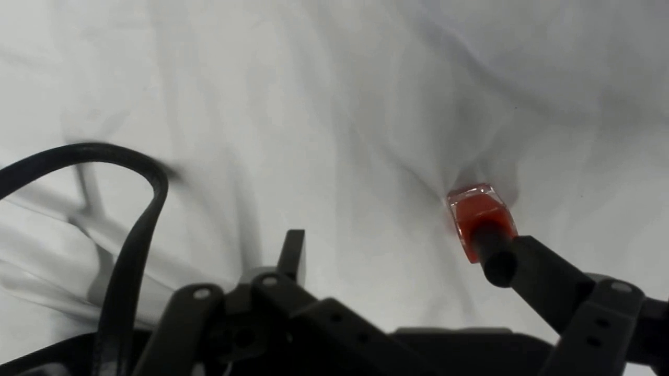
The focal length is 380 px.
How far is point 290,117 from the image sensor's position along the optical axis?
0.242 metres

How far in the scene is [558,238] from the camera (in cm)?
23.2

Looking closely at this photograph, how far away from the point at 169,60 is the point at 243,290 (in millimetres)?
188

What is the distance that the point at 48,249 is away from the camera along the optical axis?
31.9 centimetres

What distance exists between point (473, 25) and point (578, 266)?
15.8cm

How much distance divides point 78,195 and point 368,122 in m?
0.233

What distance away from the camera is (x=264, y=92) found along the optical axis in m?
0.240

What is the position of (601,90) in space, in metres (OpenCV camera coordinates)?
(0.138, -0.052, 0.201)

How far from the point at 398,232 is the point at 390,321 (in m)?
0.072

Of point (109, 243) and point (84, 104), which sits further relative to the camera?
point (109, 243)

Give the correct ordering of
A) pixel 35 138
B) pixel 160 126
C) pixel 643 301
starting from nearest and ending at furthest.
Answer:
pixel 643 301 → pixel 160 126 → pixel 35 138

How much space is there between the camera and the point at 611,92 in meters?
0.200

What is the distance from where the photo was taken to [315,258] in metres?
0.273

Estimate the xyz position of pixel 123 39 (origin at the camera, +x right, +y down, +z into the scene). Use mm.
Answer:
(-137, -97, 246)

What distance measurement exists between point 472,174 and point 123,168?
244 millimetres

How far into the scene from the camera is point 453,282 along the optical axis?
0.841 feet

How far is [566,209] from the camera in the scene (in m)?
0.225

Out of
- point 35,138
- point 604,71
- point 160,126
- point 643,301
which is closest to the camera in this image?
point 643,301

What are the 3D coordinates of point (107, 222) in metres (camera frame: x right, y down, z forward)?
(-0.177, 0.025, 0.298)

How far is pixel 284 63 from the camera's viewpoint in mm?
230

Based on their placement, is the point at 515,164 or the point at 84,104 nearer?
the point at 515,164

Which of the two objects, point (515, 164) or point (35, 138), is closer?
point (515, 164)

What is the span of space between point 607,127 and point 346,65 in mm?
146
